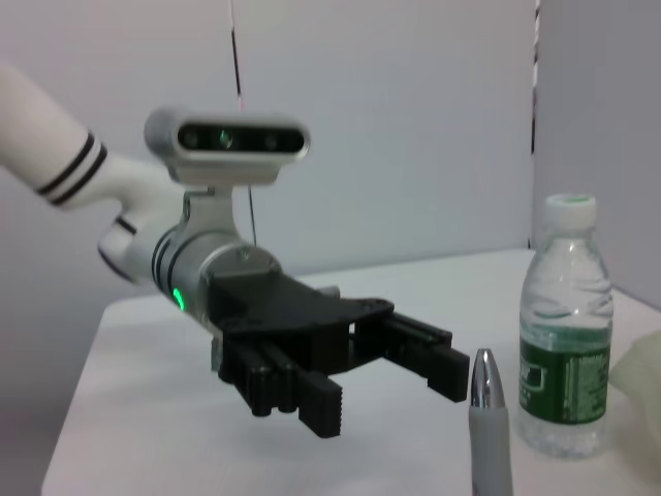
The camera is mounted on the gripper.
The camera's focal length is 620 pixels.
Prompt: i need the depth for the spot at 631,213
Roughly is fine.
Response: Seen from the camera, the spot at 631,213 lies at a depth of 0.71 m.

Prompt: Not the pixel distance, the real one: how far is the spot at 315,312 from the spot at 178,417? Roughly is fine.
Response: In the real scene, the spot at 315,312 and the spot at 178,417 are separated by 0.27 m, point to point.

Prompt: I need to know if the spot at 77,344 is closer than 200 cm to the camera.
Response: Yes.

